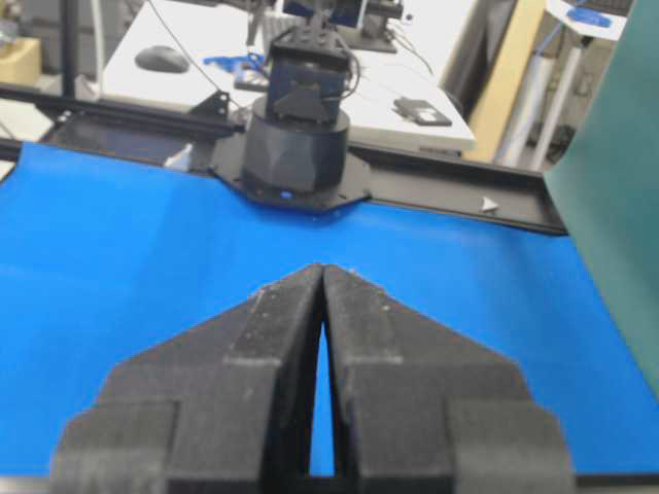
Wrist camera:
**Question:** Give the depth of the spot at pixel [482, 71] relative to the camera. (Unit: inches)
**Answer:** ~90.3 in

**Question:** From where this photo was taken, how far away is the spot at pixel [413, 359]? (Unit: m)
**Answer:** ~0.096 m

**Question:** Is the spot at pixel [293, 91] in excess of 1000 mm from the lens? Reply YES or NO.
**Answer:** NO

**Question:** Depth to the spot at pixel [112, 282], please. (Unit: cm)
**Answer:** ~58.2 cm

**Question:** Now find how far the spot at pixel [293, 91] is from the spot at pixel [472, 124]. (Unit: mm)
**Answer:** ~1776 mm

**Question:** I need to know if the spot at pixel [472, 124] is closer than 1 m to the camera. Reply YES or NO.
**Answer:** NO

